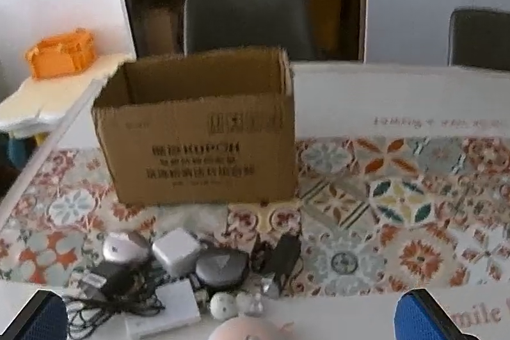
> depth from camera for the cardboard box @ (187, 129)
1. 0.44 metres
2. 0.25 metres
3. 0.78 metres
1. 0.44 metres
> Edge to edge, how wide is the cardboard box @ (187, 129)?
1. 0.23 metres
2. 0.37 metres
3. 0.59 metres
1. 0.23 metres
